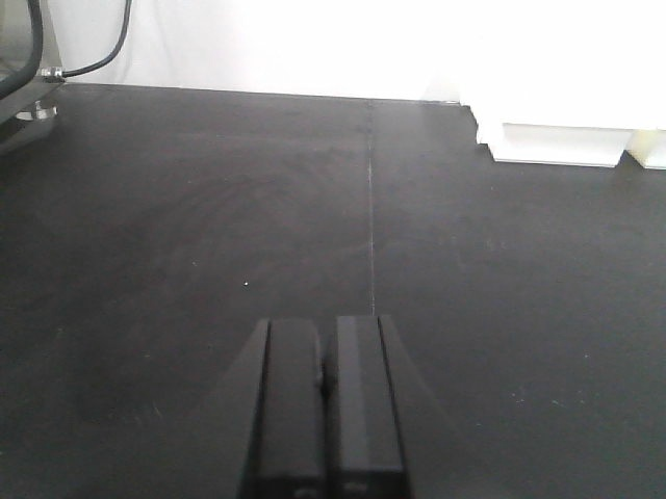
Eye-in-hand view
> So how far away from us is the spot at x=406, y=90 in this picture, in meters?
0.748 m
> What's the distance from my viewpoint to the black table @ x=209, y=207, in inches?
18.4 in
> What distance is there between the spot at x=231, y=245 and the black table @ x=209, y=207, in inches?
2.6 in
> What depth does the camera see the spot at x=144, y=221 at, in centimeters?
44.4 cm
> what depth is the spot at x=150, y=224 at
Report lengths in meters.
0.442 m
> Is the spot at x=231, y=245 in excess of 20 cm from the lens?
Yes
